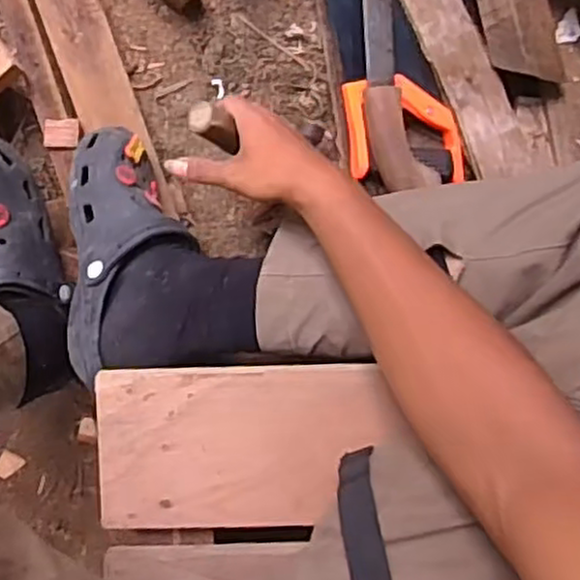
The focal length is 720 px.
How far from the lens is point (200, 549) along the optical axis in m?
0.557

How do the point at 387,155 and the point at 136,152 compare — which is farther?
the point at 387,155

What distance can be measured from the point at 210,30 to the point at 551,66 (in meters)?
0.357

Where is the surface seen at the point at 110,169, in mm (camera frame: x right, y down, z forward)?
(-166, -112, 637)

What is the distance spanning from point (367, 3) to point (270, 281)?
33.9 centimetres

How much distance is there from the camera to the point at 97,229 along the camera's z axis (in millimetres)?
617

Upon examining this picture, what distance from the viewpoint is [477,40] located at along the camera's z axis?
0.745 meters

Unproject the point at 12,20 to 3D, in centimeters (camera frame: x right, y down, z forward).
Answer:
(-28.9, -28.0, 68.7)

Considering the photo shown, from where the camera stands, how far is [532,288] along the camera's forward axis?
50.0 cm

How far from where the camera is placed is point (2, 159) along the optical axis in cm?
61.0

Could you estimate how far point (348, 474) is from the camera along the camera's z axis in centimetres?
50.6

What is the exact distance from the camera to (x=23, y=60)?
0.687 m

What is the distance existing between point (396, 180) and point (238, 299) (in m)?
0.239

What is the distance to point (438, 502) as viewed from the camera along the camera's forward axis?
0.468m

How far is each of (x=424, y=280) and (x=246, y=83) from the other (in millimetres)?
417

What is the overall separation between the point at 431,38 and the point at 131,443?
1.674ft

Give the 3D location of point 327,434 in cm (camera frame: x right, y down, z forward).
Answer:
(2.4, 9.9, 53.3)

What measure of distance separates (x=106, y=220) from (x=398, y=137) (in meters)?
0.304

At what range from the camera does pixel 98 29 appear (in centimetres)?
69.6
